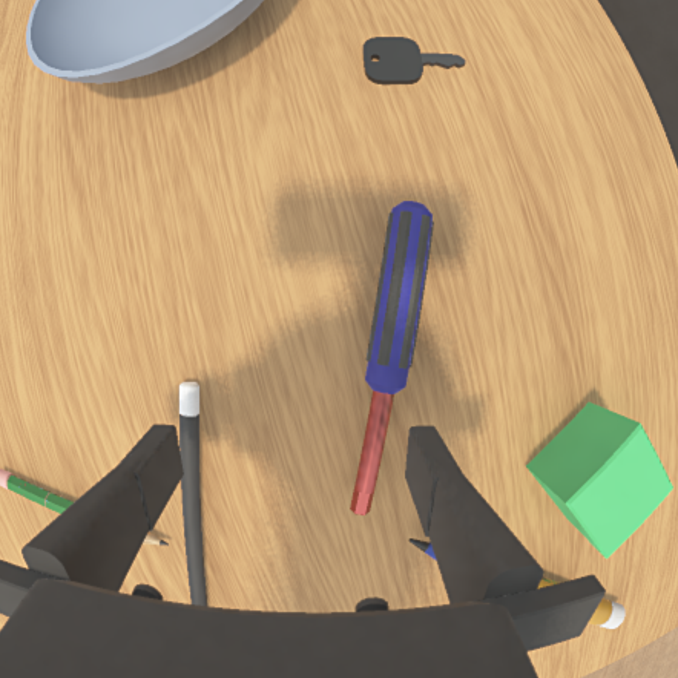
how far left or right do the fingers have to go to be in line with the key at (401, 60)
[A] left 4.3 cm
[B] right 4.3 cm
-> B
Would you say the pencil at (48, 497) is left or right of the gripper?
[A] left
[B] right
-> A
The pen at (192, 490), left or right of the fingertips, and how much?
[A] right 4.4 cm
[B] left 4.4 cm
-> B
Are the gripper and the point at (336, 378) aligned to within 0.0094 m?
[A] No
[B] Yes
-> A
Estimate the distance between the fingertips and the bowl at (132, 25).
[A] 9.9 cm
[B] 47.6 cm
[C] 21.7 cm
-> C
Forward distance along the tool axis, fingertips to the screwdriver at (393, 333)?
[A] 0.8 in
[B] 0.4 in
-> A
